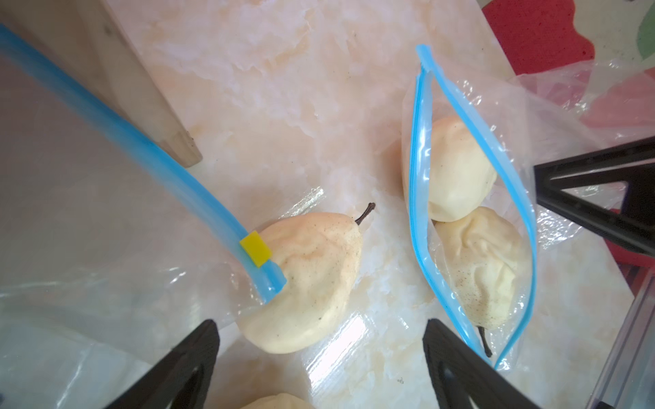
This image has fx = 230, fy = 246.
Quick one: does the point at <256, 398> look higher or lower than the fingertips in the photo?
lower
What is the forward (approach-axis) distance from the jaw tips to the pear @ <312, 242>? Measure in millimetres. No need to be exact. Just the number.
53
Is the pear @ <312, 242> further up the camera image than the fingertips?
yes
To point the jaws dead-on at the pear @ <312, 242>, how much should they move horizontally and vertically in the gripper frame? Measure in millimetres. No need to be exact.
left: 7; up: 2
